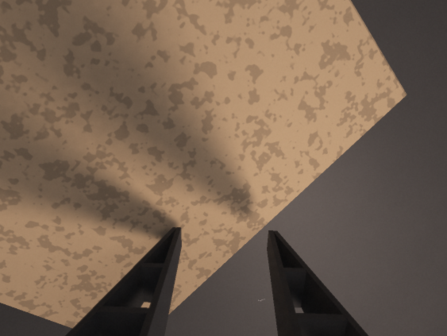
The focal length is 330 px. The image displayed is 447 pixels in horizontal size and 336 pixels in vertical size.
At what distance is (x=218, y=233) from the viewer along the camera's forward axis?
12.4 centimetres

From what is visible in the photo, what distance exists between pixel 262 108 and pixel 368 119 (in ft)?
0.14

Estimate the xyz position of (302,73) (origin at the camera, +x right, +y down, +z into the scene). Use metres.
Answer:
(0.025, -0.030, 0.103)

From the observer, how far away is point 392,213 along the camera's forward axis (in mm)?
201

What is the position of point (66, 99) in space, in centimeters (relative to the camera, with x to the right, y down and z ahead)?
(-4.3, -1.9, 8.9)

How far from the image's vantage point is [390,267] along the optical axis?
22.7 centimetres

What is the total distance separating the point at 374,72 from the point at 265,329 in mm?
184

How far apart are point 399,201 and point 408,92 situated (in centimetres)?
6.9

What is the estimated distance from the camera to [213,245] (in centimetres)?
12.6

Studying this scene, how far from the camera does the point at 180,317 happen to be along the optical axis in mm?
197

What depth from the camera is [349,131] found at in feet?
0.39

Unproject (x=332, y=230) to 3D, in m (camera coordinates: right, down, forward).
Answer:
(0.065, 0.037, 0.195)

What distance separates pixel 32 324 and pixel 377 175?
20.3 cm

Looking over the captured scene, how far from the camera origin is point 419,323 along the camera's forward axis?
0.892ft

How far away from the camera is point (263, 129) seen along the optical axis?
108mm

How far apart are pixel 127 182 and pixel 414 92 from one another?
146 mm

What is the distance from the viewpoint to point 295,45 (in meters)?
0.10
